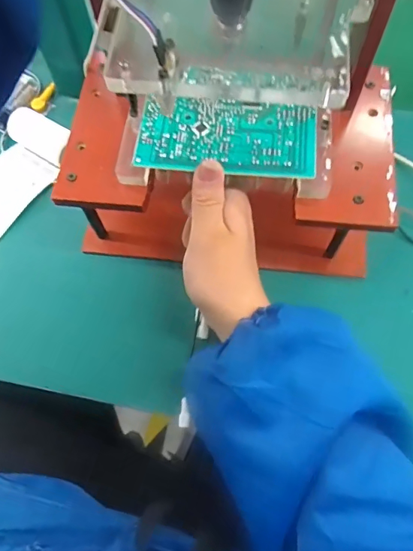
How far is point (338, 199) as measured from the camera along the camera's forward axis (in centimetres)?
31.7

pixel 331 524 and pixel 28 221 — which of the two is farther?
pixel 28 221

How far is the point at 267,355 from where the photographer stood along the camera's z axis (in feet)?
0.89

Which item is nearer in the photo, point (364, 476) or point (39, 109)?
point (364, 476)

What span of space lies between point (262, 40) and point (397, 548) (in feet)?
1.07

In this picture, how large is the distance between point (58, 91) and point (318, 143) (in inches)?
12.32

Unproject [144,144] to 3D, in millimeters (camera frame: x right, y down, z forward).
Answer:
(-45, -95, 316)

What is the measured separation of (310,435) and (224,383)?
60 millimetres

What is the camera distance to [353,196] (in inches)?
12.46

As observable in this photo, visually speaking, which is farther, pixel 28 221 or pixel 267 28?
pixel 28 221

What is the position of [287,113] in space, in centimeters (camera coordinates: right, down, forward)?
(5.9, -11.9, 32.3)

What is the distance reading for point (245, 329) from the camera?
277 mm

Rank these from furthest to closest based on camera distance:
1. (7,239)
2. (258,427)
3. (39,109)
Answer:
(39,109) > (7,239) > (258,427)

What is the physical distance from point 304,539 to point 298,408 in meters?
0.10

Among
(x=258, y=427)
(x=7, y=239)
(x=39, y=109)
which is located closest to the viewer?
(x=258, y=427)

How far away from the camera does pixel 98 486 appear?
0.48 metres

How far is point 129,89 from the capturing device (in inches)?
9.93

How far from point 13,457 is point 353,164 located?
0.46 m

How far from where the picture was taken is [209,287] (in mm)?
309

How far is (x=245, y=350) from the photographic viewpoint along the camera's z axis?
273 millimetres

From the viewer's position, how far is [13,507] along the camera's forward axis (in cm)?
41.3

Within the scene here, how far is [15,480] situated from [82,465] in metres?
0.08

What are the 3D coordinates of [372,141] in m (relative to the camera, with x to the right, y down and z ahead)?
(0.127, -0.102, 0.334)
